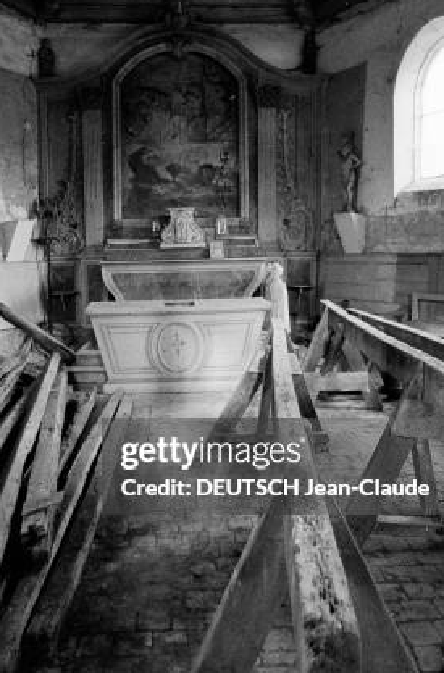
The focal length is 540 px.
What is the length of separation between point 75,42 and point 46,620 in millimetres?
9504

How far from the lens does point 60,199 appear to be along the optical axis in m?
9.08

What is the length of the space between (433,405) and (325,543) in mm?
928

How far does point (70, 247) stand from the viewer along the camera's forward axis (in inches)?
361

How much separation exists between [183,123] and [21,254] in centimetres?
354

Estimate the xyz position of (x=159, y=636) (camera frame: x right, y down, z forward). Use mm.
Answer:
(-261, 1217, 2283)

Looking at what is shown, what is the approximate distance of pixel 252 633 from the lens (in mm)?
1219

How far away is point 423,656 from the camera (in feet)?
7.36

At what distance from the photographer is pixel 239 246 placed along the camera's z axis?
30.5ft

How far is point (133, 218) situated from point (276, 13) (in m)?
4.36

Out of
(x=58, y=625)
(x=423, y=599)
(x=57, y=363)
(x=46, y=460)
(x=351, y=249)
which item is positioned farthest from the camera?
(x=351, y=249)

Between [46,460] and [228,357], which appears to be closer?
[46,460]

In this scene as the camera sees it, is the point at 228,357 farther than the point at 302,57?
No

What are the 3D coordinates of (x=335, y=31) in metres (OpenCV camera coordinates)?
(1.91, -5.17, 9.08)

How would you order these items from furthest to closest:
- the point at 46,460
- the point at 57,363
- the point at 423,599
the point at 57,363, the point at 46,460, the point at 423,599

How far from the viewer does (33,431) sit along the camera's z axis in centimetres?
345

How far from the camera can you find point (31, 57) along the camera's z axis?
8852 millimetres

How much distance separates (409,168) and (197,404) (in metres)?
5.40

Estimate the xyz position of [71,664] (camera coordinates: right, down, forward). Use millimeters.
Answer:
(-573, 1240, 2111)

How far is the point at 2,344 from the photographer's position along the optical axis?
7.99m

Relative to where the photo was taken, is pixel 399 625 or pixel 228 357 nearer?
pixel 399 625

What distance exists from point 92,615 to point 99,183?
7.85 m

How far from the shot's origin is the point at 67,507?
285 centimetres
